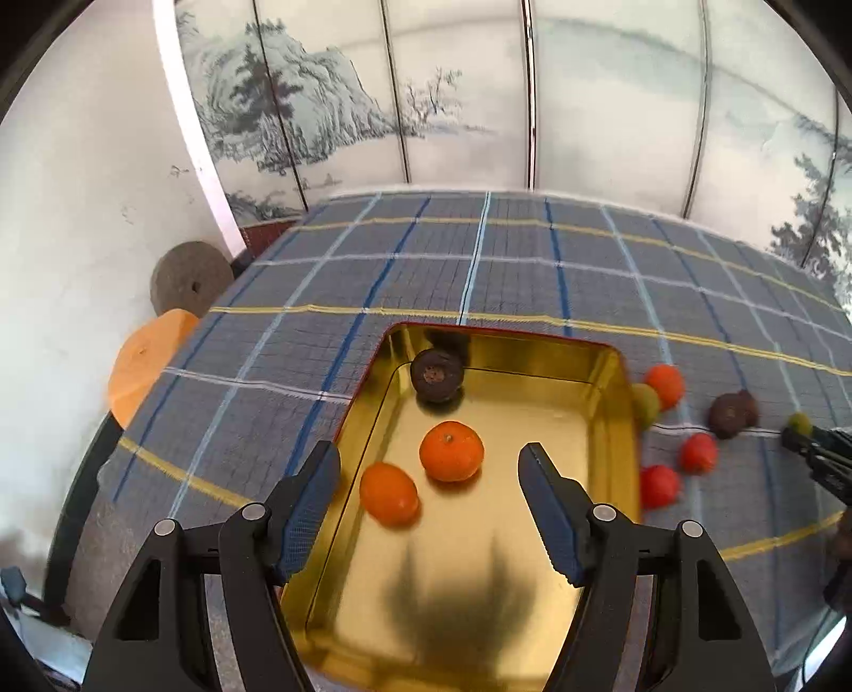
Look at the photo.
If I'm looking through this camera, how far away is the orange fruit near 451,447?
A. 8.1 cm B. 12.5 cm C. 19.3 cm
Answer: C
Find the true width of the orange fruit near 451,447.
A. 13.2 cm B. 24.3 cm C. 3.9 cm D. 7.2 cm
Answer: C
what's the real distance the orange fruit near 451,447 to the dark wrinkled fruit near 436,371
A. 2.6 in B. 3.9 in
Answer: A
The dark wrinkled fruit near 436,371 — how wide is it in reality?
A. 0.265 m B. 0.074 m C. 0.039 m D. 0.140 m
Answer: C
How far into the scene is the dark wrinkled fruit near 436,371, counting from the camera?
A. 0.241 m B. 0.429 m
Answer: A
